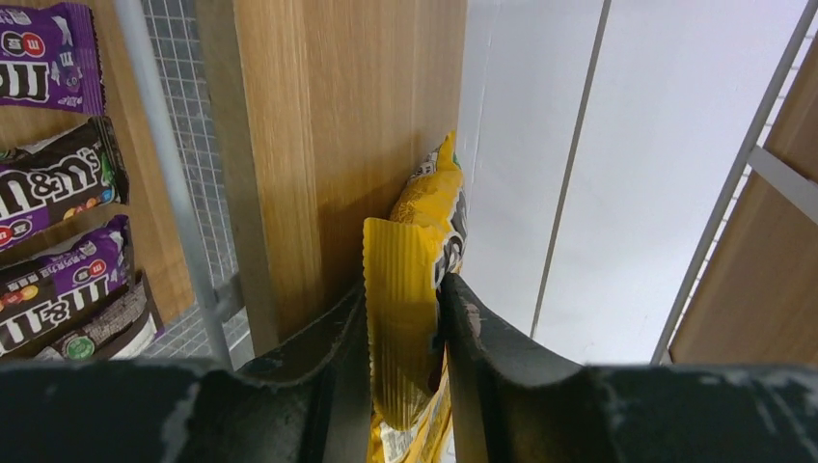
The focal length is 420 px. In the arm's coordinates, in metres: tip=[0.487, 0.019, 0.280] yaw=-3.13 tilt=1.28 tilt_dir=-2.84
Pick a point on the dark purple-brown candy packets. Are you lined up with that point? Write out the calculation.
Dark purple-brown candy packets: at (49, 184)
Going straight down, the gripper lands at: (368, 276)
Gap right in the image ≈ 0.030 m (as if seen from straight overhead; perspective puts the point's pixel left of the landing spot)
Gap up in the image ≈ -0.008 m (as if seen from straight overhead; perspective puts the point's pixel above the landing spot)
Image right, in the arm's axes = (cos(yaw), sin(yaw)) = (cos(-3.13), sin(-3.13)) = (-1.000, -0.012)
Image up, in the arm's axes = (-sin(yaw), cos(yaw)) = (0.012, -1.000)
Move = gap right × image right + gap up × image up = 0.030 × (-1.000, -0.012) + (-0.008) × (0.012, -1.000) = (-0.030, 0.008) m
Goal = tip + move = (0.487, 0.019) + (-0.030, 0.008) = (0.457, 0.027) m
Distance to move = √((-0.030)² + 0.008²) = 0.031 m
Lined up (within 0.02 m)? 0.031 ≥ 0.02, so no
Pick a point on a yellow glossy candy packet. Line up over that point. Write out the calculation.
Yellow glossy candy packet: at (395, 261)
Going straight down, the gripper lands at: (368, 276)
Gap right in the image ≈ -0.024 m (as if seen from straight overhead; perspective puts the point's pixel right of the landing spot)
Gap up in the image ≈ 0.028 m
Image right, in the arm's axes = (cos(yaw), sin(yaw)) = (cos(-3.13), sin(-3.13)) = (-1.000, -0.012)
Image up, in the arm's axes = (-sin(yaw), cos(yaw)) = (0.012, -1.000)
Move = gap right × image right + gap up × image up = -0.024 × (-1.000, -0.012) + 0.028 × (0.012, -1.000) = (0.024, -0.028) m
Goal = tip + move = (0.487, 0.019) + (0.024, -0.028) = (0.511, -0.009) m
Distance to move = √(0.024² + (-0.028)²) = 0.037 m
Already lined up (within 0.02 m)? 0.037 ≥ 0.02, so no
